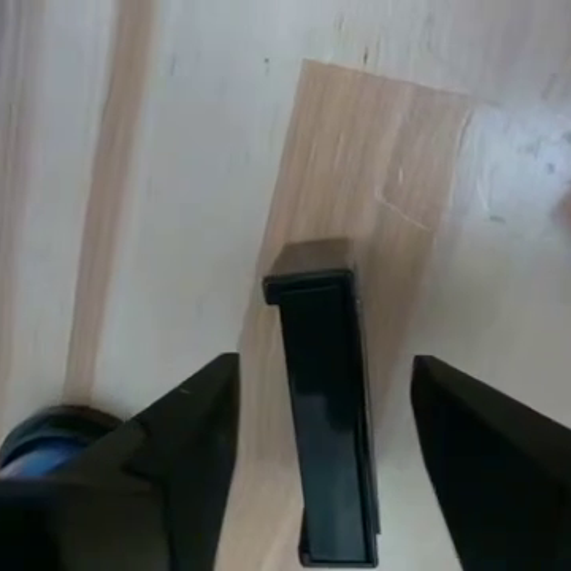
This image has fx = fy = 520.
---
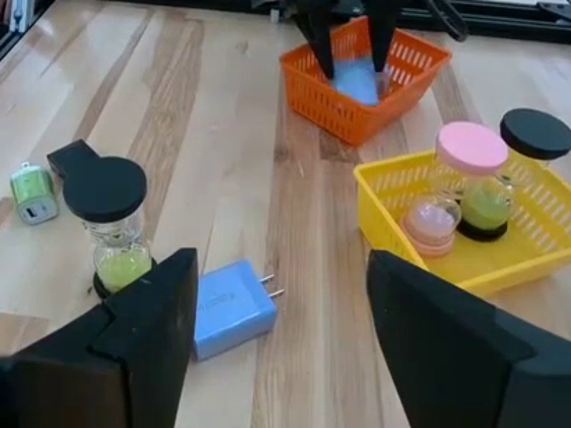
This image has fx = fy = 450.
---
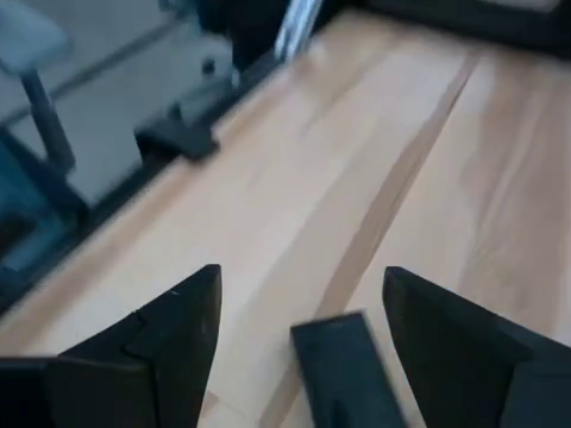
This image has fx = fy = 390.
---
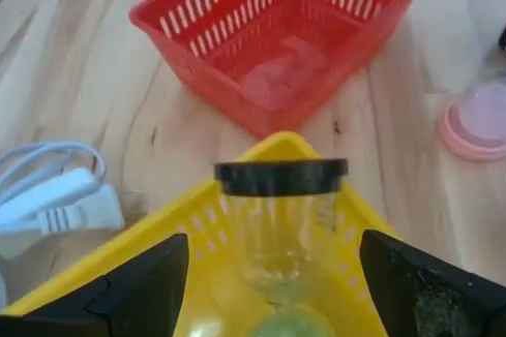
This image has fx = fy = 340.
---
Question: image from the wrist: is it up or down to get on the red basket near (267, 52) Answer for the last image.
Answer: Up.

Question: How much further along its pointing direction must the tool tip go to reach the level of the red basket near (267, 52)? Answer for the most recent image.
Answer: About 166 mm along the axis.

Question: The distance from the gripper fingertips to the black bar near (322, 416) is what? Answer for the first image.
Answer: Approximately 22 mm.

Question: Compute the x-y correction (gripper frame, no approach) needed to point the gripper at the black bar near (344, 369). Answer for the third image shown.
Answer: Shift 21 mm right and 57 mm down.

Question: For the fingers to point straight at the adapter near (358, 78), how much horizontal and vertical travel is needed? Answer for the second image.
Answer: Go 111 mm right and 2 mm up.

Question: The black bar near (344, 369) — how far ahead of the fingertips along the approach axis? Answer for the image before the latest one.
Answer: 29 mm along the approach axis.

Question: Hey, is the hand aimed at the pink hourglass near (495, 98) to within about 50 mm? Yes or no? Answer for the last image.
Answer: No

